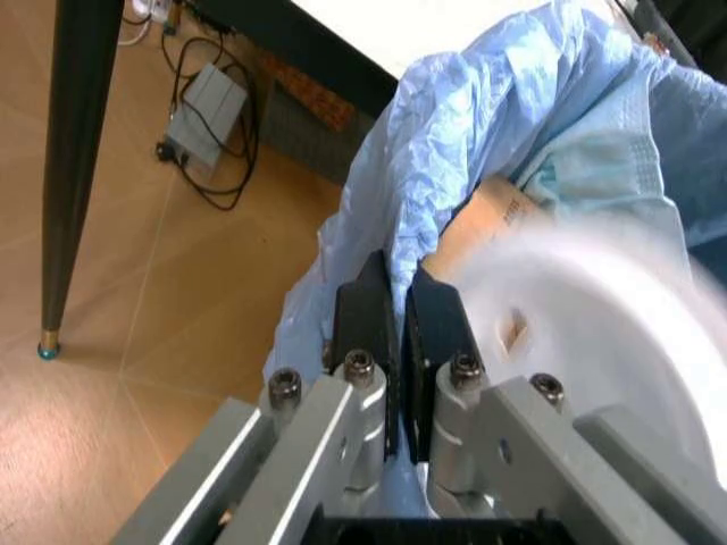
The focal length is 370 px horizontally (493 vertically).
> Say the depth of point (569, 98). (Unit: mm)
155 millimeters
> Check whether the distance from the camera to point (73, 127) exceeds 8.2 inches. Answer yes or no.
Yes
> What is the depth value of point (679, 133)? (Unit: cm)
16 centimeters
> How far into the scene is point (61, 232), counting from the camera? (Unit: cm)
48 centimeters
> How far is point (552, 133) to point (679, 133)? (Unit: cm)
5 centimeters
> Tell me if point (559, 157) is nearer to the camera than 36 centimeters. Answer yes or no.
Yes
